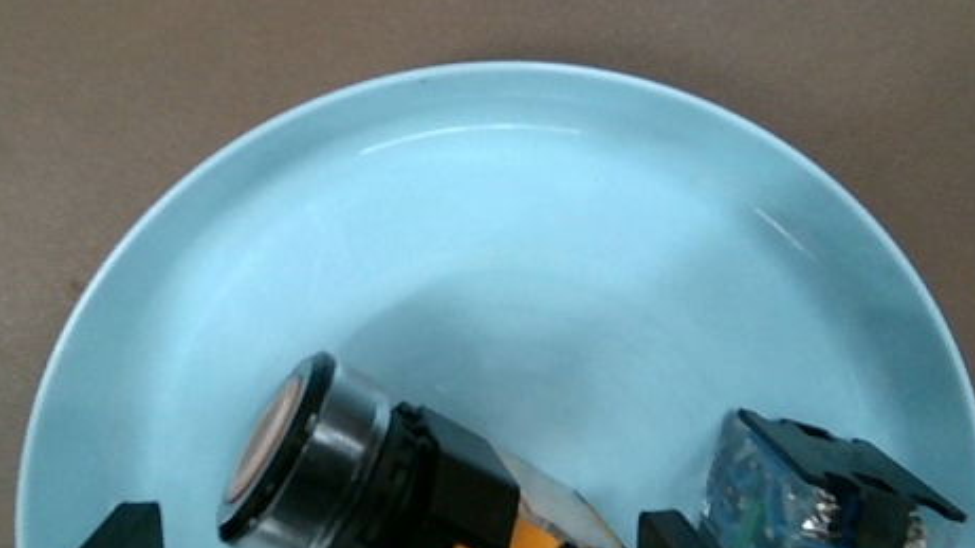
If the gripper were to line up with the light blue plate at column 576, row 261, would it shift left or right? right
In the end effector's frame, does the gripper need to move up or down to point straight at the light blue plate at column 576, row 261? up
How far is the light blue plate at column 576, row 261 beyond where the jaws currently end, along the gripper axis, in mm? about 7 millimeters
